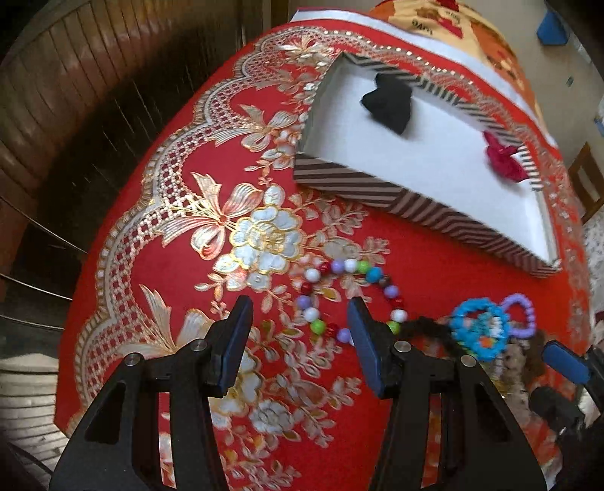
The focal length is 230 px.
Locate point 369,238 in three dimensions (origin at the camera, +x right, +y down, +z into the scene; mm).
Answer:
(53, -7, 169)

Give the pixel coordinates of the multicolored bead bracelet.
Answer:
(347,291)

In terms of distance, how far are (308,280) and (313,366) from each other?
58mm

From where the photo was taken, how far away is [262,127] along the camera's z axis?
0.204 meters

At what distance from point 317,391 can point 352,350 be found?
36 mm

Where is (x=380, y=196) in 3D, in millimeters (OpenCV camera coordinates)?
(59, -36, 158)

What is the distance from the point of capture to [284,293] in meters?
0.152

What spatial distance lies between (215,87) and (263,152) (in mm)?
141

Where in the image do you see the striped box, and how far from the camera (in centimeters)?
[434,206], 14.5 centimeters

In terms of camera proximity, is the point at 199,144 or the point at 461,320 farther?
the point at 199,144

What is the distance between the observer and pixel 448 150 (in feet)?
0.710

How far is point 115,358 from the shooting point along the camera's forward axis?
4.84 inches

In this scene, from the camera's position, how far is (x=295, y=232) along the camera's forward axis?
0.167 metres

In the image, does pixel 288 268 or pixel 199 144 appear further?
pixel 199 144

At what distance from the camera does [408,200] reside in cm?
15.0

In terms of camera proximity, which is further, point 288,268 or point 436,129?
point 436,129

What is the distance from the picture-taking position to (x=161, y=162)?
183mm

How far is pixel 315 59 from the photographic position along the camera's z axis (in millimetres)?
269

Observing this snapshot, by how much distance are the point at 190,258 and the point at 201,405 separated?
122 millimetres

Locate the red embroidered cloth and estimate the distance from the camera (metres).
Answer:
[151,246], 0.156 metres
